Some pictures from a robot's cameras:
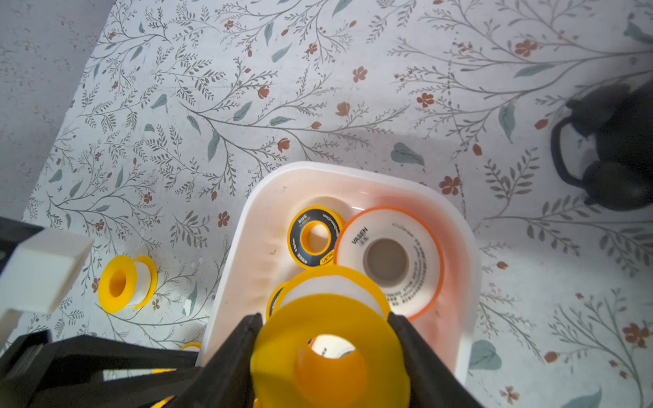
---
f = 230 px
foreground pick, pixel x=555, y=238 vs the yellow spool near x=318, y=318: the yellow spool near x=318, y=318
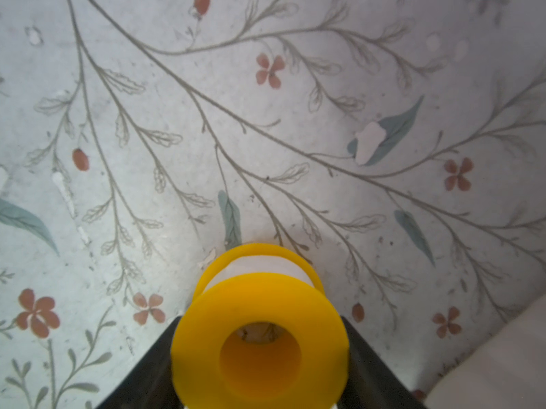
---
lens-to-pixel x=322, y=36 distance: 8.8 cm
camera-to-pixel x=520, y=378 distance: 8.7 cm
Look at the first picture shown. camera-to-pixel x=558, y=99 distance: 18.8 cm
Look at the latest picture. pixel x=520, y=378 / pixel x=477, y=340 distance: 2.6 cm
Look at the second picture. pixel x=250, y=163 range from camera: 9.2 cm
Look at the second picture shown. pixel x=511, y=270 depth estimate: 10.9 cm
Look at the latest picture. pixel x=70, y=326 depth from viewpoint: 9.3 cm
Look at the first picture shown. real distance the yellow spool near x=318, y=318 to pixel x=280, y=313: 1.3 cm
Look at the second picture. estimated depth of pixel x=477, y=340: 11.2 cm
